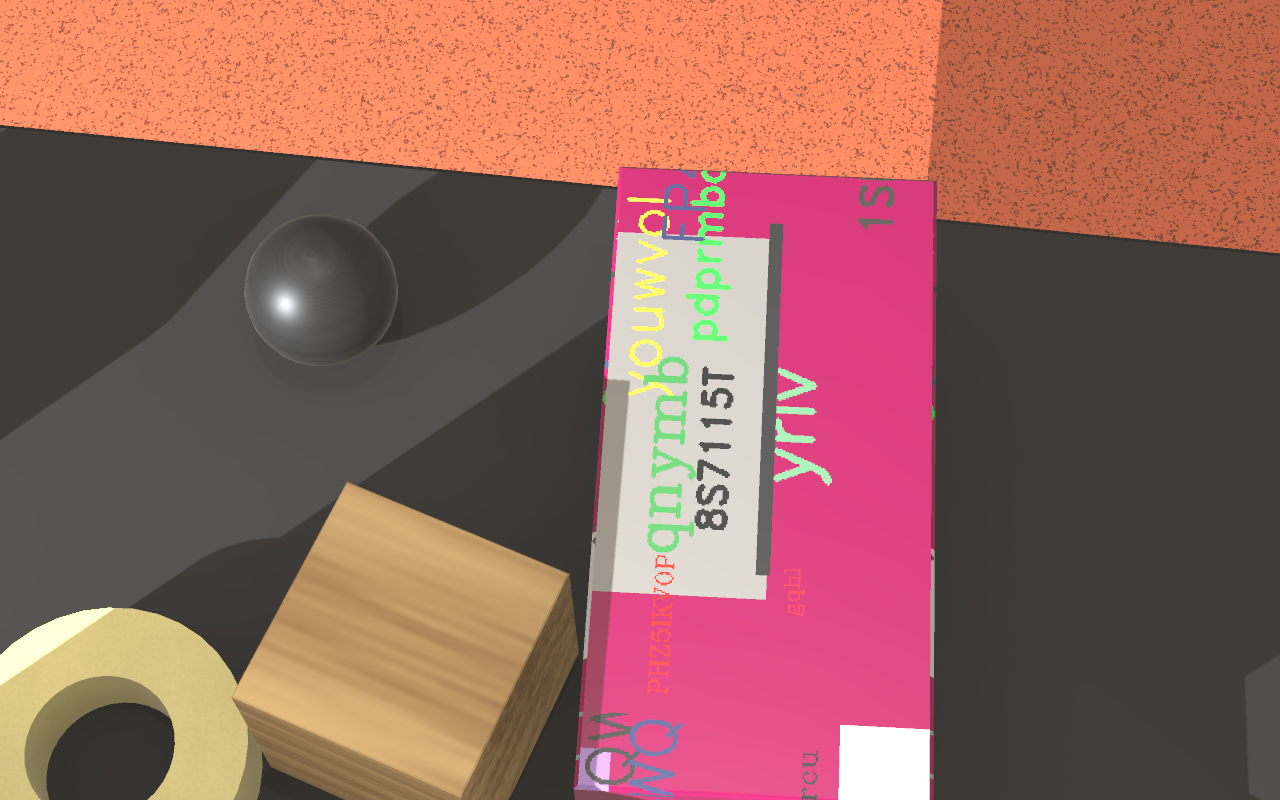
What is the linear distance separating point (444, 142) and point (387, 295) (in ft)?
3.309

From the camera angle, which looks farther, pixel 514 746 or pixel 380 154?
pixel 380 154

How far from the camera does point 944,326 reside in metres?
0.550

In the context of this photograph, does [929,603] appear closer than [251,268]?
Yes

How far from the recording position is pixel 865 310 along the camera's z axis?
0.468 m

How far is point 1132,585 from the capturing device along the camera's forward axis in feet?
1.713

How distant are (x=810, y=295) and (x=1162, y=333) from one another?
0.393 ft

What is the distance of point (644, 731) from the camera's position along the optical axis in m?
0.432

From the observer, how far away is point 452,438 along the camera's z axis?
0.540m

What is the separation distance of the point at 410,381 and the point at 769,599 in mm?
138

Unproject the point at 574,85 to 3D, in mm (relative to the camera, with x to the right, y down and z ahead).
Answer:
(-44, -211, 1543)

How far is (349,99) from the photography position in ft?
5.053

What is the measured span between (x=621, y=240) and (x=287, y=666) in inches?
4.34

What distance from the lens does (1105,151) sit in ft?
4.972

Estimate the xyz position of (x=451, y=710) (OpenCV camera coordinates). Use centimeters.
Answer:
(-3.8, 6.2, 45.9)

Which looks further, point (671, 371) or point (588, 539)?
point (588, 539)

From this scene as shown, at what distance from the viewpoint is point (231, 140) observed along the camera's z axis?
1.528 meters
